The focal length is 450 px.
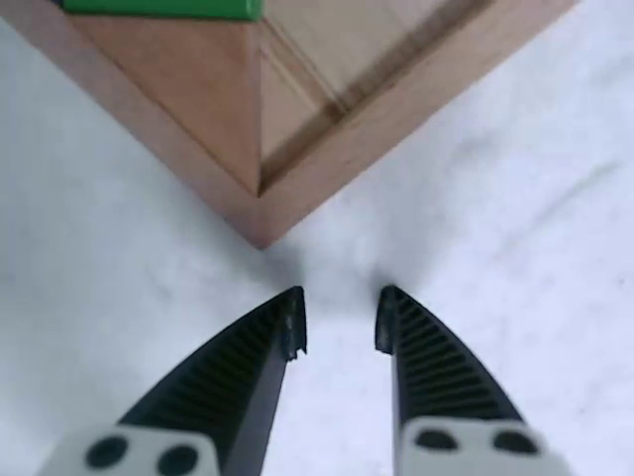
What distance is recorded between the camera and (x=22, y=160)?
106 millimetres

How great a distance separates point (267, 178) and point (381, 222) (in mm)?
29

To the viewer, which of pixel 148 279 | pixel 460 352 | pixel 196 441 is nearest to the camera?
pixel 196 441

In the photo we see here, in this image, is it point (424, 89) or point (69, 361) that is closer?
point (424, 89)

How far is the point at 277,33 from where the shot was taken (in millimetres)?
86

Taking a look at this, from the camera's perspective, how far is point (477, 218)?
0.10m

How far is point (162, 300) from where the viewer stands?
124 mm

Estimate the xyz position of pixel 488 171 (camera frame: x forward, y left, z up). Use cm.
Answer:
(9.8, -3.5, 1.5)

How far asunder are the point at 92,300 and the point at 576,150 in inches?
5.02

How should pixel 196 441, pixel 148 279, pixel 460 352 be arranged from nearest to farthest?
pixel 196 441, pixel 460 352, pixel 148 279

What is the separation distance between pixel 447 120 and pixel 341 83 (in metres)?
0.02

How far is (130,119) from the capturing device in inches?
3.43

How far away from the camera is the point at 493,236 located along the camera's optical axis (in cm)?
10.6

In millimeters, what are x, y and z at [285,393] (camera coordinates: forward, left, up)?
(138, 13, -48)

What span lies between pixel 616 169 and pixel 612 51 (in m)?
0.03

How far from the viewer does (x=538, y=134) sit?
93mm

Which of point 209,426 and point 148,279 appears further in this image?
point 148,279

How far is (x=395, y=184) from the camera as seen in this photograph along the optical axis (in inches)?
3.99

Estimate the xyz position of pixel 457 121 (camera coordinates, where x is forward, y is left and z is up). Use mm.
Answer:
(93, -27, 24)

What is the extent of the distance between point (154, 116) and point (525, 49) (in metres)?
0.07

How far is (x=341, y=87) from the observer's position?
0.09 m

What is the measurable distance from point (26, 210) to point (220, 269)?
5.0 centimetres

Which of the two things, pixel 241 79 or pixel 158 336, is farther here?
pixel 158 336
